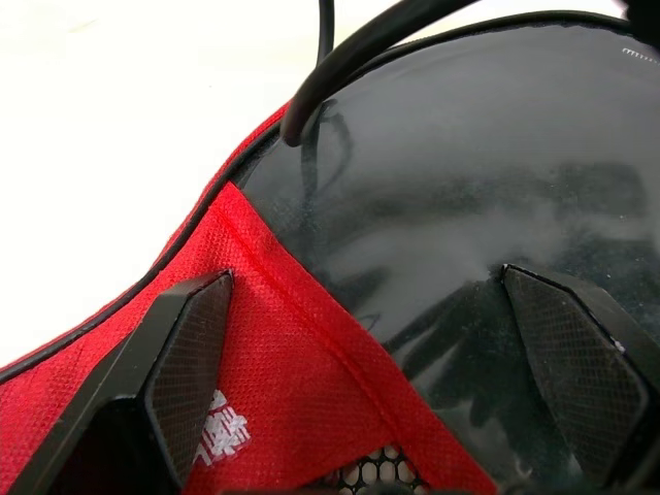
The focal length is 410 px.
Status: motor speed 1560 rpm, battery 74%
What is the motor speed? 1560 rpm
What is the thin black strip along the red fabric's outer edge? Piping or edge trim
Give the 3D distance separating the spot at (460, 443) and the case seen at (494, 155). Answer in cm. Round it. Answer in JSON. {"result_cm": 8}
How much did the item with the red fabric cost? I can't tell its price from the photo.
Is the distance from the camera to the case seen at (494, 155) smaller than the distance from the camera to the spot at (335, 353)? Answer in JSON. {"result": false}
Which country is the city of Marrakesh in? Morocco
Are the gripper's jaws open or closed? The jaws are open, with a wide gap between them.
